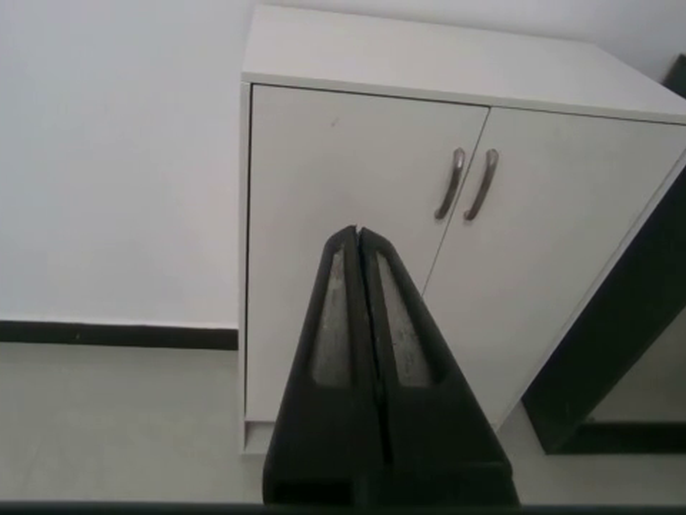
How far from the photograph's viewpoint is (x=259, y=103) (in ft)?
1.693

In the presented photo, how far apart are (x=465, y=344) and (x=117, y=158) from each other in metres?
0.745

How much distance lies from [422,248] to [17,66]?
2.424ft

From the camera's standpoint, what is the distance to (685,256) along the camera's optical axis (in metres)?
0.832

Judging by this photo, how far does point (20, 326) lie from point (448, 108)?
1.160m

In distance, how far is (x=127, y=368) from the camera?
3.842ft

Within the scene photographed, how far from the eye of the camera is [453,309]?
78.9 centimetres

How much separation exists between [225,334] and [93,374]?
34.2cm

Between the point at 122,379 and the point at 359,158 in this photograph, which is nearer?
the point at 359,158

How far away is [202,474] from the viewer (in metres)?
1.025

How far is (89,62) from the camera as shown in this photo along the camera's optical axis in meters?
0.768

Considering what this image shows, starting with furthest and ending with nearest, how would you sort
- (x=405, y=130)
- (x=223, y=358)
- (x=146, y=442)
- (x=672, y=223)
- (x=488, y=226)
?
(x=223, y=358) → (x=146, y=442) → (x=672, y=223) → (x=488, y=226) → (x=405, y=130)

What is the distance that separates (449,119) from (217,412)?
0.904m

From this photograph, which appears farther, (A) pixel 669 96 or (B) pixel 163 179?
(B) pixel 163 179

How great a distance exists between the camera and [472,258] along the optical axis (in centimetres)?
71.5

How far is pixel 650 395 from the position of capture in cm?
105.7

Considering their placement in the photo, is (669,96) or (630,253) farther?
(630,253)

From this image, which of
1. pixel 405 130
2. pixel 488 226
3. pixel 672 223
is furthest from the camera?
pixel 672 223

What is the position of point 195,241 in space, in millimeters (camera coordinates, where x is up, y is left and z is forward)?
(37, 332, 1022)

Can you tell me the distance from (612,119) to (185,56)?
65.3 centimetres

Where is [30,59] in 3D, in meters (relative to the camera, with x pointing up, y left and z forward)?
(0.333, 0.526, 0.754)

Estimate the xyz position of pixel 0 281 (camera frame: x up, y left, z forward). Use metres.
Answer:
(-0.055, 0.805, 1.044)

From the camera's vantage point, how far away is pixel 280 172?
576 millimetres
